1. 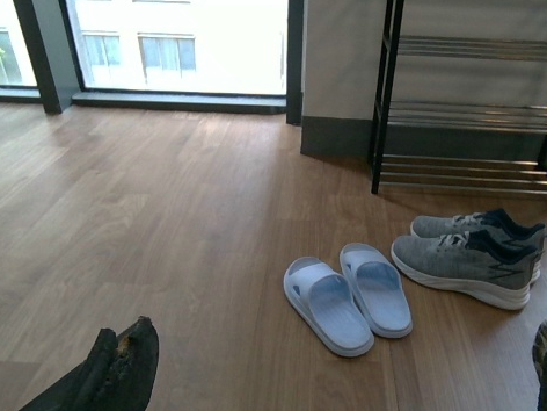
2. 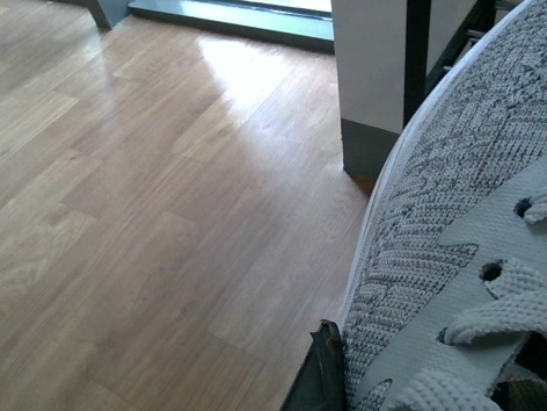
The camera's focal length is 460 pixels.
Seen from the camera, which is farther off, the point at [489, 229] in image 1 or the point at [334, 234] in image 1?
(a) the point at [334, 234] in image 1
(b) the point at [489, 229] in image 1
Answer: (a) the point at [334, 234] in image 1
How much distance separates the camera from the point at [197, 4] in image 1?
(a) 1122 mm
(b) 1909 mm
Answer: (b) 1909 mm
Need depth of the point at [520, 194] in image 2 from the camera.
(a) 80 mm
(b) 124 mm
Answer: (a) 80 mm
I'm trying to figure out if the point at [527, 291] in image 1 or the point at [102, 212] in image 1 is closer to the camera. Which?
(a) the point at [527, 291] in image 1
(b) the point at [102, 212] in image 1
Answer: (a) the point at [527, 291] in image 1
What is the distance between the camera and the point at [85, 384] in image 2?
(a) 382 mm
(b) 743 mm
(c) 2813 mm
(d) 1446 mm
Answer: (b) 743 mm
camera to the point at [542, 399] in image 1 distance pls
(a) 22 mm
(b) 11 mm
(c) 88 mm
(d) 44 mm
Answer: (c) 88 mm
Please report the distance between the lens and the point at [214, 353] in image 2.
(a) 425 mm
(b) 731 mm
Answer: (b) 731 mm
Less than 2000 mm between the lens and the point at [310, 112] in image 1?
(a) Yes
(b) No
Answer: (a) Yes
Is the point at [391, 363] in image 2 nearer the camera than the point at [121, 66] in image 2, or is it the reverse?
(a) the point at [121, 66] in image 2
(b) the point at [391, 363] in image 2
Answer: (b) the point at [391, 363] in image 2
